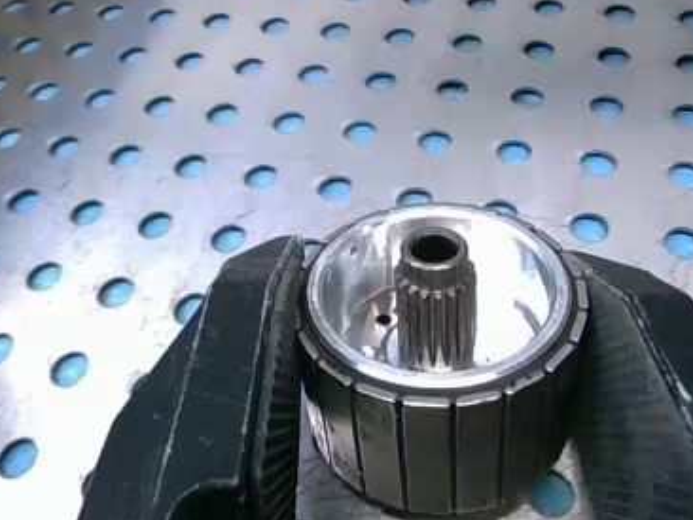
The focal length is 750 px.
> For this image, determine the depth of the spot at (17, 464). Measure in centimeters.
11.9 cm.
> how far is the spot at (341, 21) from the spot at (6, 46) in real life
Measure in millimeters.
88 mm.
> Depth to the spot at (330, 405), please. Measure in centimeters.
8.7 cm.
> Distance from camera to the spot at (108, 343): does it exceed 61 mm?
Yes.
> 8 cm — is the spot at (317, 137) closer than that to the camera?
No.
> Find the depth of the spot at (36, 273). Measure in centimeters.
14.1 cm.
